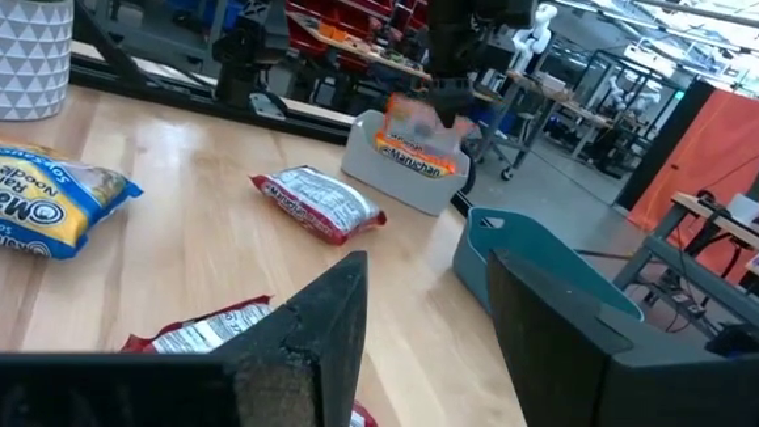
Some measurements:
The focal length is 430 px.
Suppose a haze effect is added that grows stronger toward the bottom of the picture; which of the yellow-and-blue noodle packet at <37, 197> or the red-and-silver noodle packet at <194, 335> looks hazier?
the red-and-silver noodle packet
In a mirror-image copy of the picture, is the red-and-silver noodle packet at <194, 335> farther right than the yellow-and-blue noodle packet at <37, 197>?
no
If a text caption were centered exactly between the yellow-and-blue noodle packet at <37, 197> and the red-and-silver noodle packet at <194, 335>, on which side of the caption would the yellow-and-blue noodle packet at <37, 197> be: right or left?
left
